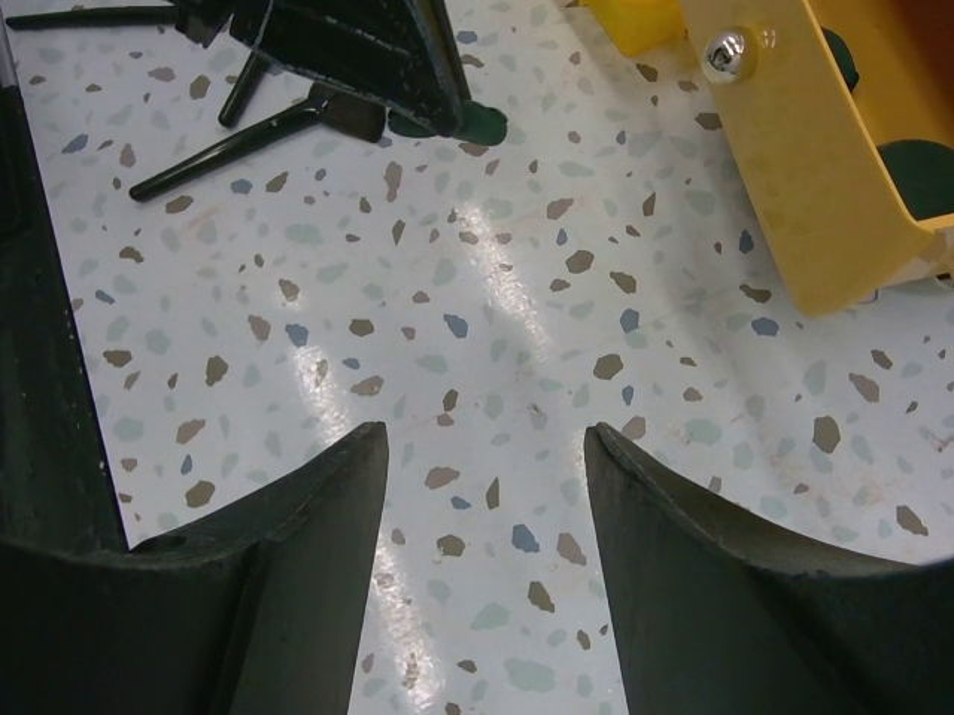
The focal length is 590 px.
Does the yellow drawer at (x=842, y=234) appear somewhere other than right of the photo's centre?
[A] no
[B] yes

A

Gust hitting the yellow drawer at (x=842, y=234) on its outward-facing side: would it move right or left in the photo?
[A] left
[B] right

A

